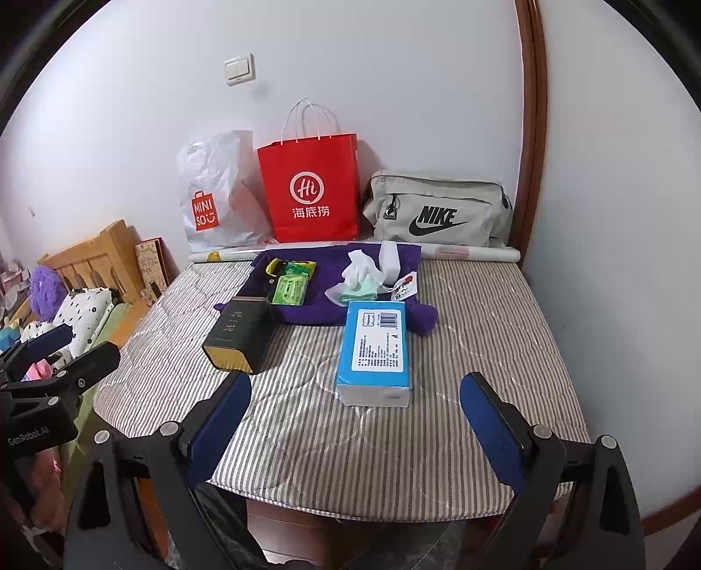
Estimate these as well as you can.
Question: What's the distance from my viewpoint to point 158,221?
Answer: It's roughly 79.6 cm from the lens.

Question: Find the distance between the purple cloth at 306,307 and point 328,308. Write "n/a" for anything that's not in the picture.
Answer: Looks like 4.0 cm.

Question: Give the pixel coordinates of a striped mattress. Write "n/a" for anything that's not in the picture.
Answer: 482,316

Question: What margin of depth does point 378,155 have over point 331,500?
Answer: About 40.7 cm.

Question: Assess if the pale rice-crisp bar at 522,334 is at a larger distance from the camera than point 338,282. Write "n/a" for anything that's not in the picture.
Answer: n/a

